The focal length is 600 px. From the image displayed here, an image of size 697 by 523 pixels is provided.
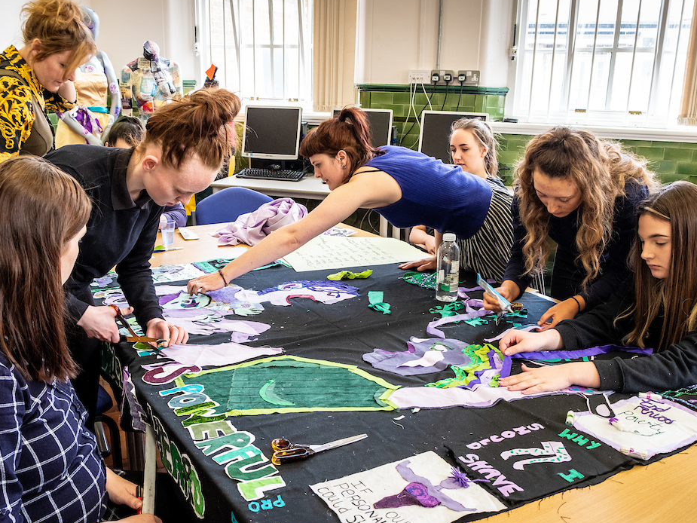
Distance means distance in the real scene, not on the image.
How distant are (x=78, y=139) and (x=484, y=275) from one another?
325cm

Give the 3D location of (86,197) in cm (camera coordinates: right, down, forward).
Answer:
(-46, -11, 106)

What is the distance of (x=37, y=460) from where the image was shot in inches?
38.5

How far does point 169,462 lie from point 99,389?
95 cm

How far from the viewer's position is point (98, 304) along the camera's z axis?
190cm

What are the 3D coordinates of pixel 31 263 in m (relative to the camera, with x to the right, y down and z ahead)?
(-0.50, 0.00, 0.95)

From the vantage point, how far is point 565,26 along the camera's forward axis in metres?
4.27

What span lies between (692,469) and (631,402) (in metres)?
0.22

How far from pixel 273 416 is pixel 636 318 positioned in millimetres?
953

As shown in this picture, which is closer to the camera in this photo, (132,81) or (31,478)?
(31,478)

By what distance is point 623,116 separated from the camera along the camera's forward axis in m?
4.24

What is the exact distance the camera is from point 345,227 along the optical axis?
296 cm

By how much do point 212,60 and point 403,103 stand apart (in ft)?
6.15

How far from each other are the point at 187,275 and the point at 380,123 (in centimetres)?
264

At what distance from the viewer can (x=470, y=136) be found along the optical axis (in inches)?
116

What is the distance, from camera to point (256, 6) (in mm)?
5124

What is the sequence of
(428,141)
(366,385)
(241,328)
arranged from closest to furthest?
1. (366,385)
2. (241,328)
3. (428,141)

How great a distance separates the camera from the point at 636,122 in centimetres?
419

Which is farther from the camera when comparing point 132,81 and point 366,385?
point 132,81

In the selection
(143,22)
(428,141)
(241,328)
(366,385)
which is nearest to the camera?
(366,385)

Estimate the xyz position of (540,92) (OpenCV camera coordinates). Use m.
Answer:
(1.40, -1.23, 4.40)

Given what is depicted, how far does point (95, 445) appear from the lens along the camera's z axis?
1.16 m
